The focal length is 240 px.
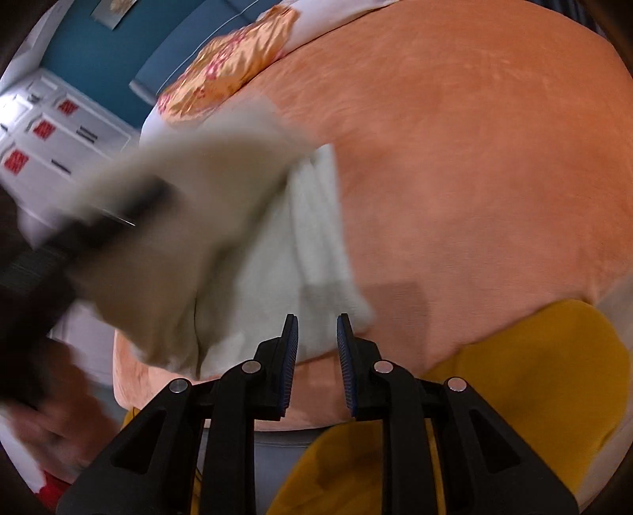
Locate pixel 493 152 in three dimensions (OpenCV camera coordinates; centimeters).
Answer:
(15.9, -9.5, 16.1)

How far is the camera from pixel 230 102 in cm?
73.5

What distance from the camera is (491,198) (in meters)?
0.15

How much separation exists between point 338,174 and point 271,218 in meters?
0.09

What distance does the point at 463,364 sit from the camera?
0.12 metres

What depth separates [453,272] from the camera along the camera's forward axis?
0.15 meters

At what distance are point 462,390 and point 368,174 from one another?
0.21 meters

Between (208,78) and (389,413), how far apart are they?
1116 mm

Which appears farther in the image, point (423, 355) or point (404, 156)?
point (404, 156)

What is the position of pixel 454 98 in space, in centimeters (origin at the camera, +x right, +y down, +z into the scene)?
(16.0, -18.4, 20.3)

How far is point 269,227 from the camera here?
10.22 inches

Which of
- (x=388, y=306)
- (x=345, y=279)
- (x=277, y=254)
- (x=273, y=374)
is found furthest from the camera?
(x=277, y=254)

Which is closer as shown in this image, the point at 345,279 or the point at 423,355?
the point at 423,355

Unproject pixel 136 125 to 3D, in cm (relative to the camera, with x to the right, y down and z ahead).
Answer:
(-166.6, -123.1, 156.9)

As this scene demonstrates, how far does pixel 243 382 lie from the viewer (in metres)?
0.07

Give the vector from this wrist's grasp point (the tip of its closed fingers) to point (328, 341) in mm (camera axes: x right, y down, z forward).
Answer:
(9, 29, 55)

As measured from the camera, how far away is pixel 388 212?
0.20 m

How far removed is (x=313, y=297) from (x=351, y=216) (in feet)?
0.27

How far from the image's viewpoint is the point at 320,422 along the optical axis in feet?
0.56

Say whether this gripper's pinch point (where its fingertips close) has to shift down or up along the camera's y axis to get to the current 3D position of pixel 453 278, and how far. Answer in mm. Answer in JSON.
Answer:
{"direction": "up", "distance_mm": 22}

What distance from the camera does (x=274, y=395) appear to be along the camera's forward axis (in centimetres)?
7.0

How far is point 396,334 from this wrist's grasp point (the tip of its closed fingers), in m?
0.07

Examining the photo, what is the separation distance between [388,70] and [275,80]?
16.00 inches

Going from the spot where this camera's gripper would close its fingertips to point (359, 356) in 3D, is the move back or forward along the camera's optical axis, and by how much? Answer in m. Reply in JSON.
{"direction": "back", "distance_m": 0.040}

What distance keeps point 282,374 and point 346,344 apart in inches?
1.25

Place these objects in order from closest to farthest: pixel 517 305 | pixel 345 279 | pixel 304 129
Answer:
pixel 517 305
pixel 345 279
pixel 304 129

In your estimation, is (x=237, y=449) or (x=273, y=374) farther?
(x=273, y=374)
